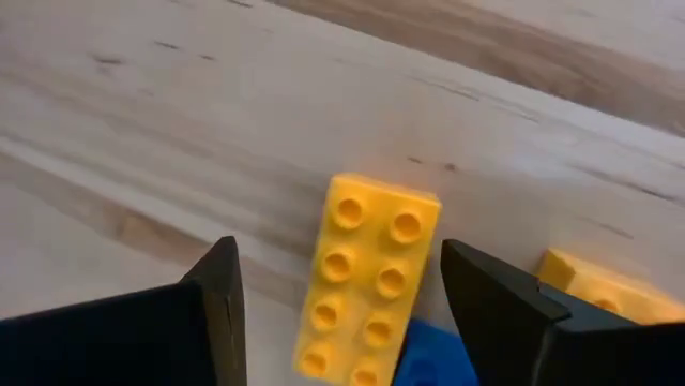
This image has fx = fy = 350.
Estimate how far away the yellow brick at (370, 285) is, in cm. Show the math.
Real span: about 3.1 cm
Edge pixels: (313, 271), (415, 297)
Span in pixels = sqrt((415 - 313)^2 + (297 - 271)^2) = 105 px
Depth = focal length * real span / span in pixels = 350 * 3.1 / 105 = 10.3 cm
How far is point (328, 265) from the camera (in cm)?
10.4
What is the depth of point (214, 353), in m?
0.06
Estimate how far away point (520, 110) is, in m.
0.11
